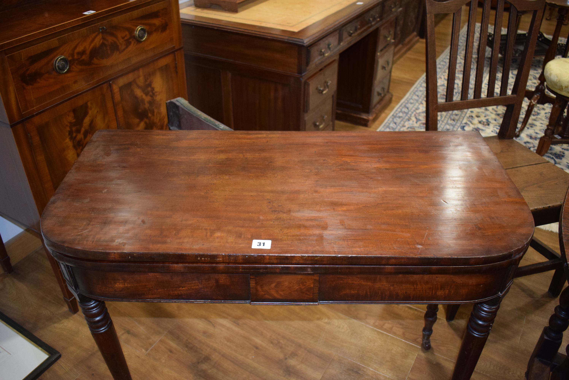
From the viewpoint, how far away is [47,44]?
57.6 inches

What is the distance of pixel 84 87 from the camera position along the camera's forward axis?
1.66m

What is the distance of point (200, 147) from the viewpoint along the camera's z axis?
1378 mm

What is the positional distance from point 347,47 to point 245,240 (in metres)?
1.97

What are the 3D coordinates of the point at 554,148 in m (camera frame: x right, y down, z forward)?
(1.89, -0.29, 3.19)

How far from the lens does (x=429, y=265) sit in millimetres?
1005

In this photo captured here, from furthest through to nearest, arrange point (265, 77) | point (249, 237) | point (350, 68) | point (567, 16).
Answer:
point (567, 16)
point (350, 68)
point (265, 77)
point (249, 237)

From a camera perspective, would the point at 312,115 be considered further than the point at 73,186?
Yes

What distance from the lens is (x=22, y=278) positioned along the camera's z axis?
2.13 metres

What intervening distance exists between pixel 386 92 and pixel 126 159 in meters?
2.78

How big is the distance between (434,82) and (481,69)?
0.75 ft

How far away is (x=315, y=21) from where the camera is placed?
2.40 m

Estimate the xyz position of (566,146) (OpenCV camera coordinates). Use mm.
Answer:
(1983, -306, 3213)

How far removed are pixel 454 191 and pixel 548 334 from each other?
2.26 feet

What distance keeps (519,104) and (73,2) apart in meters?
1.82

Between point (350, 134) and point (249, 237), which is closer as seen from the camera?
point (249, 237)

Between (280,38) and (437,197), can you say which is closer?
(437,197)

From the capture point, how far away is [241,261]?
39.4 inches

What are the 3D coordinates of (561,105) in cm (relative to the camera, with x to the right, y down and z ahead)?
(175, -54, 289)

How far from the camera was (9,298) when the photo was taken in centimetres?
204

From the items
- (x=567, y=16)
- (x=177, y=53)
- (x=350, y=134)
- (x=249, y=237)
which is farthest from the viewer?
(x=567, y=16)

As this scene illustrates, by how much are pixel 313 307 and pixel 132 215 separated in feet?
3.70

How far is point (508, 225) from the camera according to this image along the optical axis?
1.07 metres
